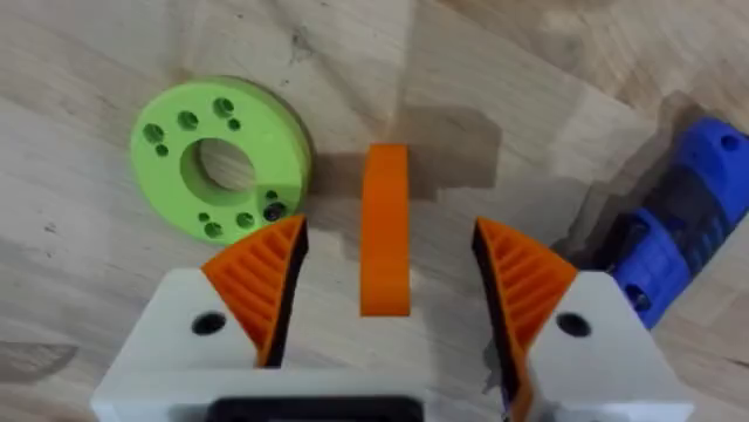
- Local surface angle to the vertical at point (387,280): 56°
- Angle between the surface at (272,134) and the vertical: 85°
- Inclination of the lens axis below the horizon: 61°
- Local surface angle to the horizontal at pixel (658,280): 9°
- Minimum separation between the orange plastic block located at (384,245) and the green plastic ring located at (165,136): 30 millimetres
